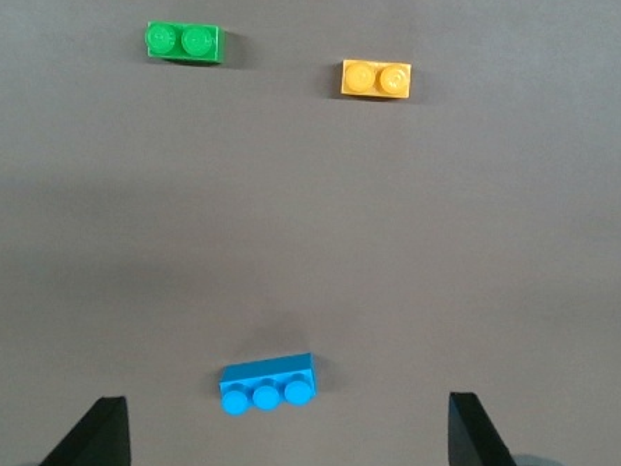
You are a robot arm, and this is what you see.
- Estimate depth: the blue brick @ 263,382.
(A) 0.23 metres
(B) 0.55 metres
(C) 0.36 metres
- B
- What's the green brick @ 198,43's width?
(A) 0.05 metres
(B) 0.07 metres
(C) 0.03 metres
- C
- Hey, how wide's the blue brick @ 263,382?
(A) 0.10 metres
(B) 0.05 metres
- B
